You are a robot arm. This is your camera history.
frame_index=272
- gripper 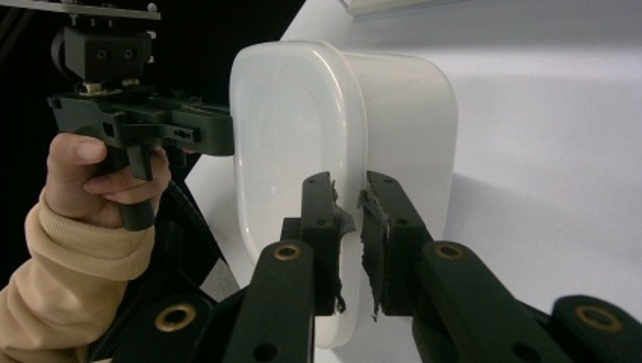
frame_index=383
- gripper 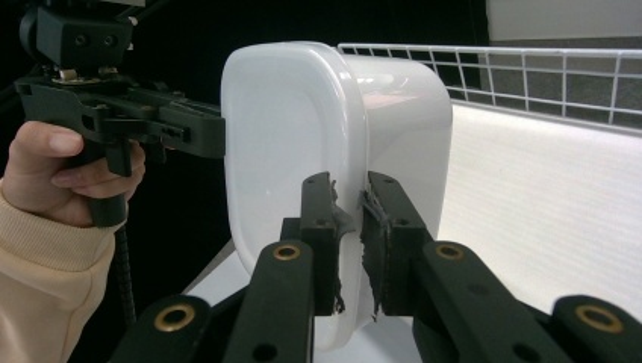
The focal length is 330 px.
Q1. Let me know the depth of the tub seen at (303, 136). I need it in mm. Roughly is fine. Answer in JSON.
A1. {"answer_mm": 138}

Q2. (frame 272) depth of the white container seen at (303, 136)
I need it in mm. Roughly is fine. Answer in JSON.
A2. {"answer_mm": 141}

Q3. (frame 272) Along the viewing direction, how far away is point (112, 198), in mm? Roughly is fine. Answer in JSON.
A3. {"answer_mm": 243}

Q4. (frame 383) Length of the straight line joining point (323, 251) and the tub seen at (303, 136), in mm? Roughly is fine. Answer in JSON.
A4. {"answer_mm": 73}

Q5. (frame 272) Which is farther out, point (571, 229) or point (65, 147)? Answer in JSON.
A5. {"answer": "point (65, 147)"}

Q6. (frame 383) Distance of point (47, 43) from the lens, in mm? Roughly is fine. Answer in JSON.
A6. {"answer_mm": 189}

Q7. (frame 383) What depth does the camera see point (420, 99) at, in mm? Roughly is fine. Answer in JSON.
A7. {"answer_mm": 150}

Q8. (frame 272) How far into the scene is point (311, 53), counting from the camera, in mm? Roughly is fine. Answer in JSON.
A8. {"answer_mm": 115}

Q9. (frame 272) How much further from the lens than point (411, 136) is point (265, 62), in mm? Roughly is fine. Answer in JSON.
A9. {"answer_mm": 25}

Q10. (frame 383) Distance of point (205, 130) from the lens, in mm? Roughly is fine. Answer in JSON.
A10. {"answer_mm": 179}

